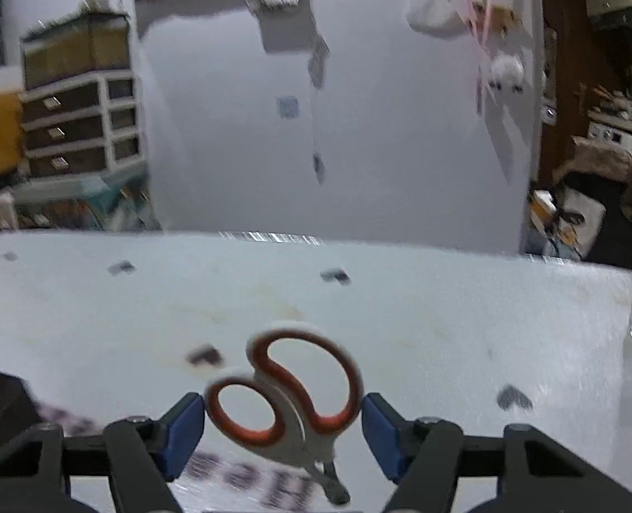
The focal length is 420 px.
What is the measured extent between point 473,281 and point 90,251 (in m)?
0.50

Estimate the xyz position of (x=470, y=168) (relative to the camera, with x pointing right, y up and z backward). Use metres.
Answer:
(0.414, 0.242, -1.052)

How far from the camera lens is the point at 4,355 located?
304mm

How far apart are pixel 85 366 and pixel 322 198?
36.65 inches

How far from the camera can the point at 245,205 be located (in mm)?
1226

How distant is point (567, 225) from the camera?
0.99 m

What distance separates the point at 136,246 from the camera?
53.5cm

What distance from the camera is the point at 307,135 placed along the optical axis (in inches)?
44.01

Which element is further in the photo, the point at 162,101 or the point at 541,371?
the point at 162,101

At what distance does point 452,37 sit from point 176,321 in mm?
968

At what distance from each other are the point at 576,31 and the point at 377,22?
2.53m

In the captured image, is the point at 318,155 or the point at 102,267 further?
the point at 318,155

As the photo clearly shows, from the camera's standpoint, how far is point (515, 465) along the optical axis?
0.07 meters

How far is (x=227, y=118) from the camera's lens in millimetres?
1145

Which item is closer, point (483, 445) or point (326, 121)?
point (483, 445)

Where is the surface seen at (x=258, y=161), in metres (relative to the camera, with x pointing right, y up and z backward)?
(-0.164, 0.275, -1.176)

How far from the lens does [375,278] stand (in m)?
0.43

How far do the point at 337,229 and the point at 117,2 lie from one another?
1008mm

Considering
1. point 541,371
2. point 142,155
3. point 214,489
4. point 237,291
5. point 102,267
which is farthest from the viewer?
point 142,155

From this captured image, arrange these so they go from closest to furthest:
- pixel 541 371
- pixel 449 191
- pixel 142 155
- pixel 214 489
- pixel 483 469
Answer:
1. pixel 483 469
2. pixel 214 489
3. pixel 541 371
4. pixel 449 191
5. pixel 142 155

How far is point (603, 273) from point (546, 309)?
0.508ft

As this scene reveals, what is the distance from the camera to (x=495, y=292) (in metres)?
0.40

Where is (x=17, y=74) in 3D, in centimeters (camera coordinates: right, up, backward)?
(-110.1, 72.8, -116.8)
